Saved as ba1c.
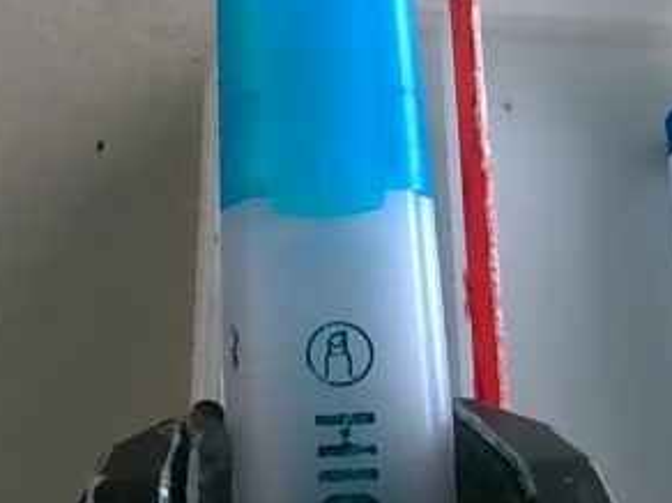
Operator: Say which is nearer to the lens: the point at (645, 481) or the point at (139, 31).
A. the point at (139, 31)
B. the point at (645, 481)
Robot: B
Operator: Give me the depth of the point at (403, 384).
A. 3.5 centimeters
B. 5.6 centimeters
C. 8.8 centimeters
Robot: C
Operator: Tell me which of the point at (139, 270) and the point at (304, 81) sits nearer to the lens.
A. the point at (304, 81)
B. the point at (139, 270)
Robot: A
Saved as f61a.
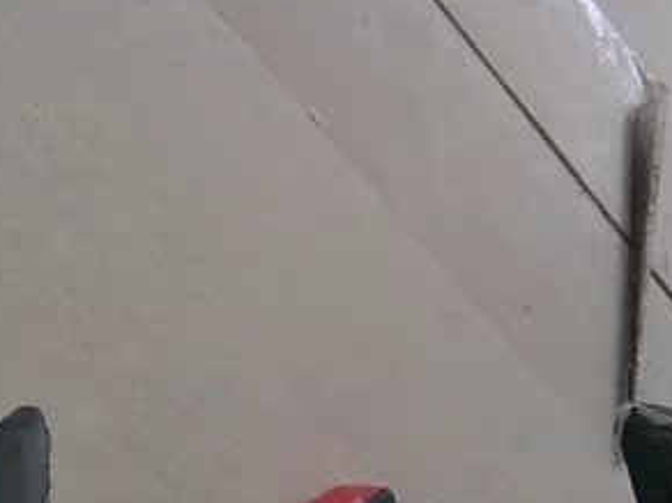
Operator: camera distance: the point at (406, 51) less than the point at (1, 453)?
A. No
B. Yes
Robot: A
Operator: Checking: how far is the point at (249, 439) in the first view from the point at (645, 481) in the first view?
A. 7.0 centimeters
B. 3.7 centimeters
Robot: A
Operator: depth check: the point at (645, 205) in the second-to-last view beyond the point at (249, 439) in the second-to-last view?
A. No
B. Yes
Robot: B
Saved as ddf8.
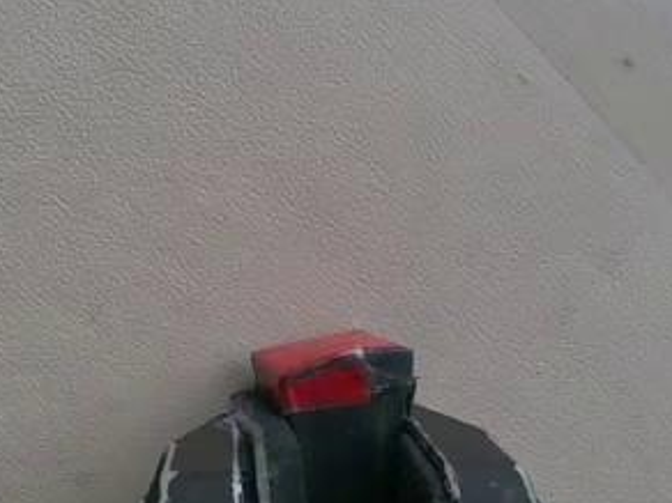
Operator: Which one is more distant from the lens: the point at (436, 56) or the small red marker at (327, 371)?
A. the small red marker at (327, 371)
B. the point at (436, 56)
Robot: B
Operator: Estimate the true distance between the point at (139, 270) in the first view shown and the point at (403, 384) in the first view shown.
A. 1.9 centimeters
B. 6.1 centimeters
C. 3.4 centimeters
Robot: B
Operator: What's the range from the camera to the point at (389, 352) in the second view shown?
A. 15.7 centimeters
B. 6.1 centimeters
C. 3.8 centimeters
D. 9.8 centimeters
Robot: A
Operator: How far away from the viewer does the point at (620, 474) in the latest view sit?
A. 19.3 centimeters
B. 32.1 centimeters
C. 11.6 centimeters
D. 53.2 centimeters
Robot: C
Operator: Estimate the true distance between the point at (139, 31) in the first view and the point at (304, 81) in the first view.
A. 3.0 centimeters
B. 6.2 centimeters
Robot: B
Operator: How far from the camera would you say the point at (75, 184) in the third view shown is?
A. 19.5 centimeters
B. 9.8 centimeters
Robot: B
